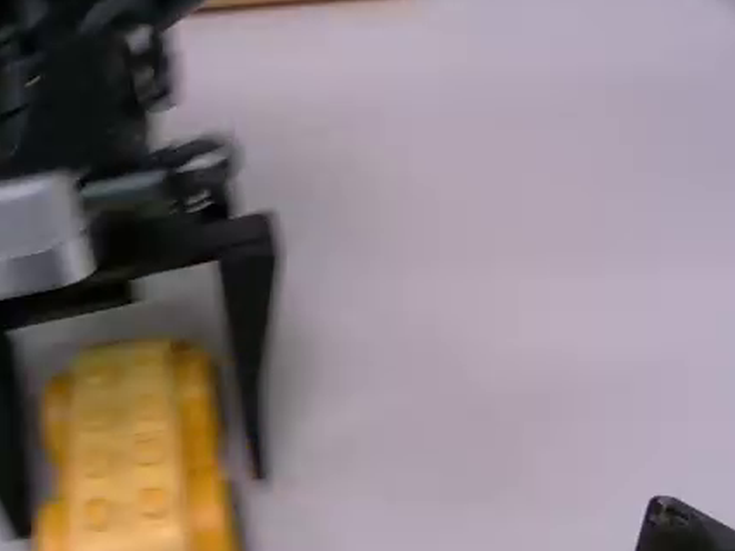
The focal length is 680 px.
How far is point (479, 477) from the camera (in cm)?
23.8
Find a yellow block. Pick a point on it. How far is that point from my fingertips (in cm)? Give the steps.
Where the fingertips would meet: pixel (307, 539), depth ≈ 9.5 cm
Yellow block: pixel (137, 546), depth ≈ 18.9 cm
Forward = object depth − fingertip depth = 18.9 − 9.5 = 9.4 cm
Right of the fingertips ≈ -4.7 cm
Down from the fingertips ≈ 3.7 cm
Straight-line distance = √(forward² + right² + down²) = √(9.4² + (-4.7)² + 3.7²) = 11.1 cm
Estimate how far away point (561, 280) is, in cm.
29.7
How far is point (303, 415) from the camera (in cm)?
25.7
